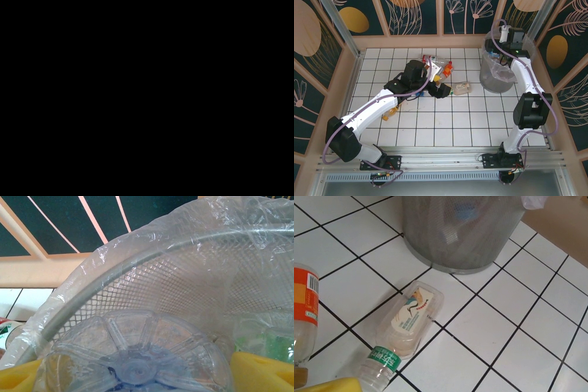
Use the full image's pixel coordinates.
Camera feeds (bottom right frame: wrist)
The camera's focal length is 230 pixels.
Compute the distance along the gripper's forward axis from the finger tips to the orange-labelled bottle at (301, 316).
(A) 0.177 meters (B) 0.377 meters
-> A
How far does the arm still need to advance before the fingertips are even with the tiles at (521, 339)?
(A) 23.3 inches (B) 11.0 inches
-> B
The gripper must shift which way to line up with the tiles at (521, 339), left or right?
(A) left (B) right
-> B
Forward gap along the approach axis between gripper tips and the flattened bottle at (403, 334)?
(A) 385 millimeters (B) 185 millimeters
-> B
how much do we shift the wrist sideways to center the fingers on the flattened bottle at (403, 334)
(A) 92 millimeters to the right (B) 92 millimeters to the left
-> B
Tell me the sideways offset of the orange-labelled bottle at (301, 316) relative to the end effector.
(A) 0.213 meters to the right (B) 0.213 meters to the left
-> B
